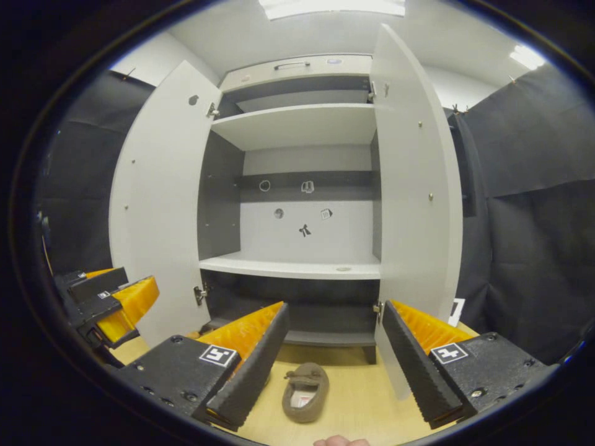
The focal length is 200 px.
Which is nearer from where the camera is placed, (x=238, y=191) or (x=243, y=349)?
(x=243, y=349)

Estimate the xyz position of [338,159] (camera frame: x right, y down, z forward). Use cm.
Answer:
(13.7, -25.3, 65.2)

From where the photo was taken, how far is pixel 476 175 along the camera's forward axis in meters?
0.724

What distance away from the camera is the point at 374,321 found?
0.460 m

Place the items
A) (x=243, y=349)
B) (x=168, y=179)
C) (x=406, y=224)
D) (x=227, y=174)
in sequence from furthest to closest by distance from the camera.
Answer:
(x=227, y=174), (x=168, y=179), (x=406, y=224), (x=243, y=349)

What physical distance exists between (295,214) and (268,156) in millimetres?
275

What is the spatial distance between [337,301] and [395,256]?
0.425m

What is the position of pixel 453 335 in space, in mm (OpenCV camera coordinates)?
(83, 72, 67)

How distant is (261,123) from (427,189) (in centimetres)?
51.3

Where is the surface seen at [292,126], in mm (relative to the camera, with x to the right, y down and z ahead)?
(-27, -324, 529)

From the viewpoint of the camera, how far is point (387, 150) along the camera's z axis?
0.309 meters

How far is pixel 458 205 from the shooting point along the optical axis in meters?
0.119

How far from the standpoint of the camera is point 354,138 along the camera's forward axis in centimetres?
58.1

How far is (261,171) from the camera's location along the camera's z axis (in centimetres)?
72.0

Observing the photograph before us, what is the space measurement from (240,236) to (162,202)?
407 millimetres

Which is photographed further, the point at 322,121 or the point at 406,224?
the point at 322,121

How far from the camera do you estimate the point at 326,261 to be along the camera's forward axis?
26.20 inches

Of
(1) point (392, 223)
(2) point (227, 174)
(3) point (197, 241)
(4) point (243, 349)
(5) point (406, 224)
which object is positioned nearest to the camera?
(4) point (243, 349)

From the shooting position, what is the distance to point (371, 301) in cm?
59.3

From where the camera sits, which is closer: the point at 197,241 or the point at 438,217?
the point at 438,217

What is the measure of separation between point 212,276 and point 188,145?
41.2cm

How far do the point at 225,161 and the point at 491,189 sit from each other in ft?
4.159

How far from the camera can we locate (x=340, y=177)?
65.1 cm
